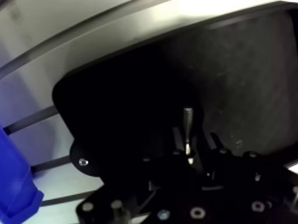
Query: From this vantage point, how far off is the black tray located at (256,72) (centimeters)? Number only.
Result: 16.2
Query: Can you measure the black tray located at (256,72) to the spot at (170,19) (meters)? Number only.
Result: 0.078
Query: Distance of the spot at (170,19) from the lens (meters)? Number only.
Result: 0.149
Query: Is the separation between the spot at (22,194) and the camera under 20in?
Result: Yep
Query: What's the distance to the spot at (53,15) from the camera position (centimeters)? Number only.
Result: 14.5
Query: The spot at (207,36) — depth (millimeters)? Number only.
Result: 150
